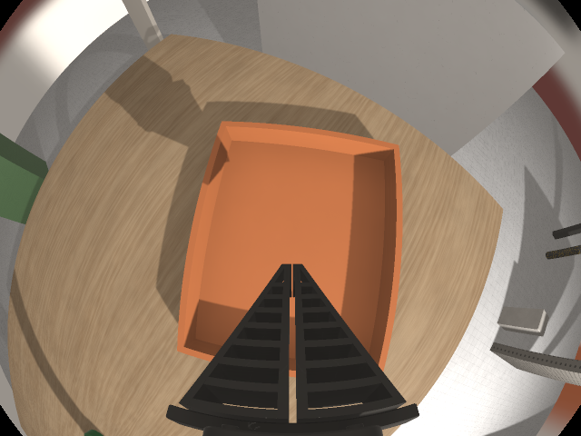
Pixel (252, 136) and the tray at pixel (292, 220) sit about 9.4 cm from each other.
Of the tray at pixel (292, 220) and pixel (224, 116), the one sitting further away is pixel (224, 116).
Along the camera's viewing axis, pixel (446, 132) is 45.8 cm out.
